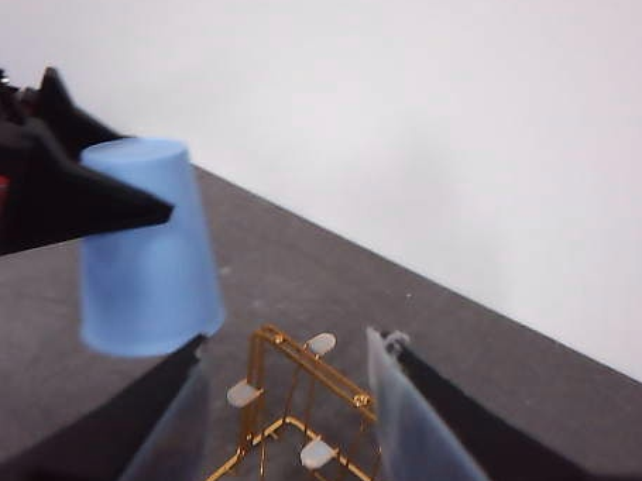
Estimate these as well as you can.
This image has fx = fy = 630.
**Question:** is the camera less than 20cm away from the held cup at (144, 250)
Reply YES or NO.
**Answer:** NO

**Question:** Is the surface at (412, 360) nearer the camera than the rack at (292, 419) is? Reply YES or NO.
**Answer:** YES

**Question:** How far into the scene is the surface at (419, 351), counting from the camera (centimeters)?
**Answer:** About 80.3cm from the camera.

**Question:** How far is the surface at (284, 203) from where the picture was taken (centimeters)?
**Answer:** The surface at (284, 203) sits about 103.3cm away.

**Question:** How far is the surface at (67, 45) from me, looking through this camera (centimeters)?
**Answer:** Somewhere near 114.0cm.

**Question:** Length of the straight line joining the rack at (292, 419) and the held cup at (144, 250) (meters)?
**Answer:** It's about 0.395m.

